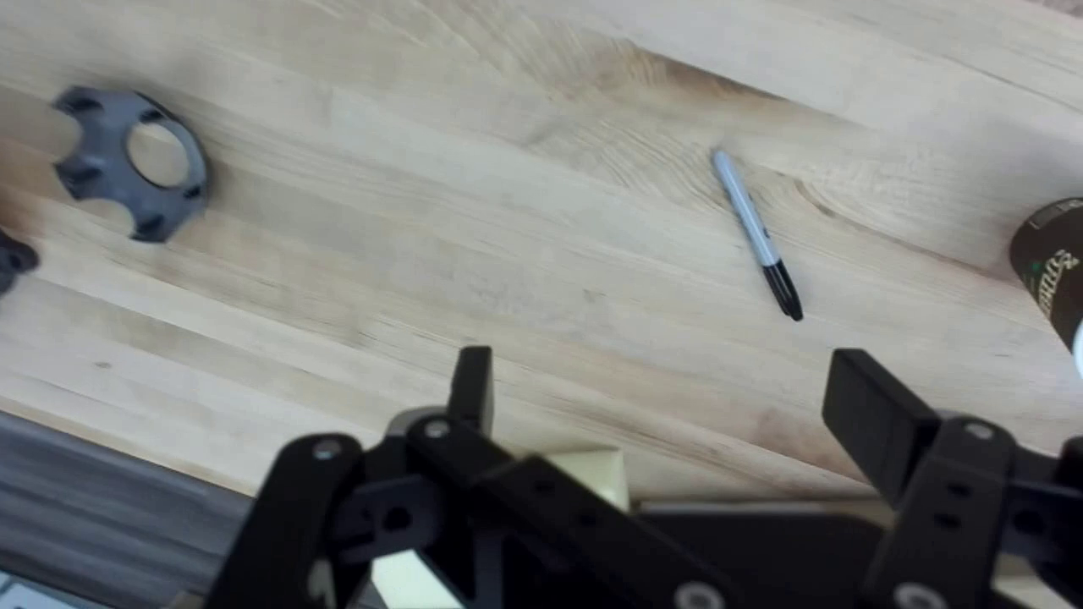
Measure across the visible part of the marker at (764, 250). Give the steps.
Physical size ≈ 13.2 cm
Edge pixels: (717, 150), (798, 320)
Apparent size = √((798 − 717)² + (320 − 150)²) = 188 px
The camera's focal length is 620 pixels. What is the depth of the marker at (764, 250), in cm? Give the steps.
Distance from the camera = focal length × physical size ÷ apparent size = 620 × 13.2 ÷ 188 = 43.5 cm
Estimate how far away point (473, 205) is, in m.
0.44
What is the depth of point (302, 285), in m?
0.50
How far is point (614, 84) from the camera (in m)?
0.38
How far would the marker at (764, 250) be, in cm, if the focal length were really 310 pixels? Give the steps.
Distance from the camera = focal length × physical size ÷ apparent size = 310 × 13.2 ÷ 188 = 21.8 cm
